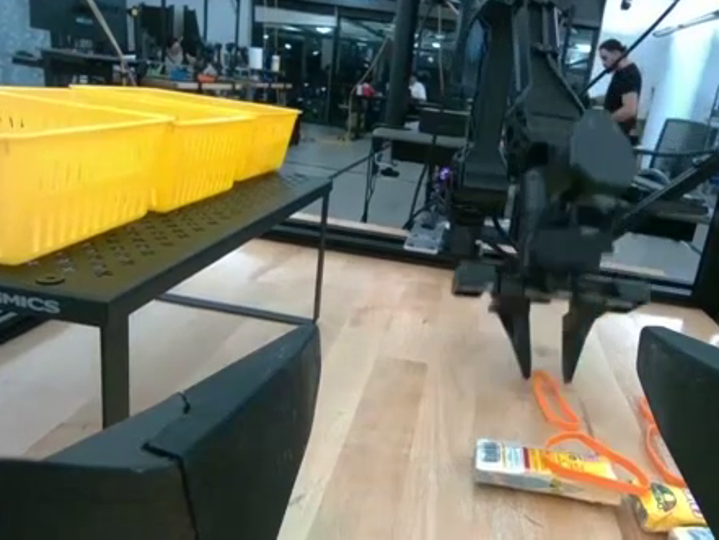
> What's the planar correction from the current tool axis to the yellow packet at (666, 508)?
Right by 13.5 cm, then down by 20.7 cm
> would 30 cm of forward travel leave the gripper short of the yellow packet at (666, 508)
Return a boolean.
False
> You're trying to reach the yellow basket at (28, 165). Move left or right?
Left
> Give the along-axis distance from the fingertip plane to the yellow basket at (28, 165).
10.1 cm
